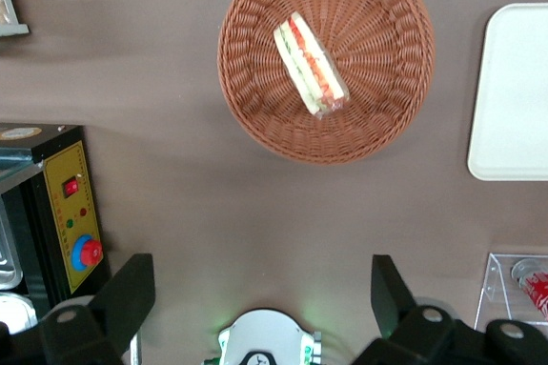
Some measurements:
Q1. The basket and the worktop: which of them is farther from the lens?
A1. the worktop

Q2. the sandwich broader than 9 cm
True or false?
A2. false

